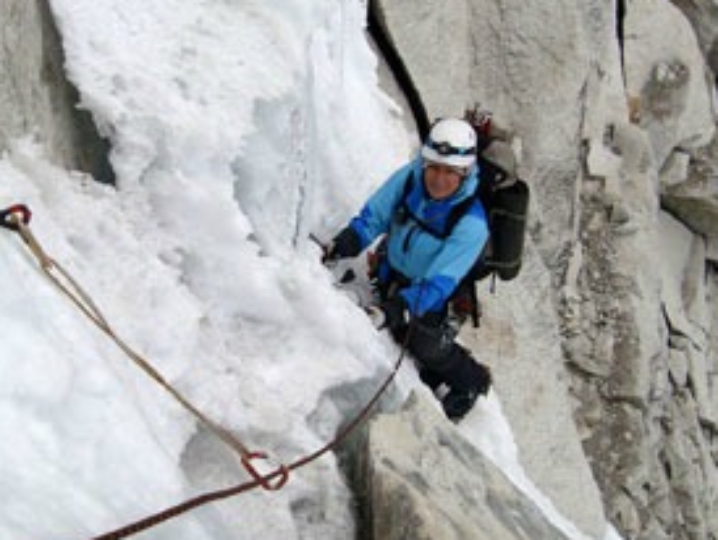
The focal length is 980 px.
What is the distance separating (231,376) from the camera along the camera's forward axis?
320cm

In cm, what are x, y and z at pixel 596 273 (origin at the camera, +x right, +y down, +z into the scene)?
(201, 4, 875)

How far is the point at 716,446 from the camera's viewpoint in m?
10.5

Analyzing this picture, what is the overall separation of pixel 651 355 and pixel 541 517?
5.23m

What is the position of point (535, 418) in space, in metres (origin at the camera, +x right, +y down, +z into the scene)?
(1.12, 0.96, 6.48)

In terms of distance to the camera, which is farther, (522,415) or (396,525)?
(522,415)

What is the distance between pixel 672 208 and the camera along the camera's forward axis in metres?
10.8

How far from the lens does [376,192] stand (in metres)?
5.01

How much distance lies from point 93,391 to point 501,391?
4309mm

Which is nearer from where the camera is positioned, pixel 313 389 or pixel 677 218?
pixel 313 389

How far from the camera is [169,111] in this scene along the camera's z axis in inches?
142

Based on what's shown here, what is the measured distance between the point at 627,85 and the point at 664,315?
227 centimetres

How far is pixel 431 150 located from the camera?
4.57 meters

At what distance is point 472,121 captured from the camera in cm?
517

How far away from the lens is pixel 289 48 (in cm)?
436

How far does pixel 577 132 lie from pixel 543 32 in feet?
2.95

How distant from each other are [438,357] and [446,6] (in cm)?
295

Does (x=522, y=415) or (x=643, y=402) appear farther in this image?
(x=643, y=402)

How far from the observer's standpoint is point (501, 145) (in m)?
5.02

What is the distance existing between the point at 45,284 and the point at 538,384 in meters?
4.73

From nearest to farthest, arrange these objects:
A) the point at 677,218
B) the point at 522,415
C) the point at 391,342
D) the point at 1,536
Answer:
the point at 1,536, the point at 391,342, the point at 522,415, the point at 677,218

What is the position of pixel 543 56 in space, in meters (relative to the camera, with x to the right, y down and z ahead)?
(1.34, -1.57, 7.44)

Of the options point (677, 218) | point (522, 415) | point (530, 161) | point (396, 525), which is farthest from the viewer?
point (677, 218)
